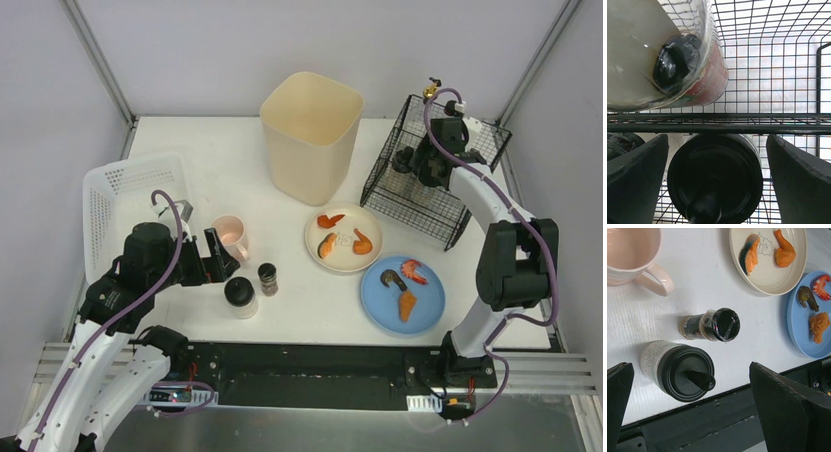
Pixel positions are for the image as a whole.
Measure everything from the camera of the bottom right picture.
Q1. What's the camera's distance to the spot at pixel (609, 430)? Roughly is fine.
A1. around 10 cm

Q2. Depth reading at the black-lidded jar at (678, 371)? Roughly is fine.
A2. around 21 cm

Q3. Which one is less deep in the scene, the smaller spice bottle at (710, 325) or the spot at pixel (761, 356)?
A3. the smaller spice bottle at (710, 325)

Q4. Is it the spot at pixel (614, 323) or the spot at pixel (785, 335) that's farther from the camera?
A4. the spot at pixel (785, 335)

Q5. what depth is the spot at pixel (821, 384) at
Roughly is fine.
A5. around 53 cm

Q6. When you look at this photo, can you tell me which of the two, the spot at pixel (735, 405) or the spot at pixel (683, 299), is positioned farther away from the camera that took it?
A6. the spot at pixel (735, 405)

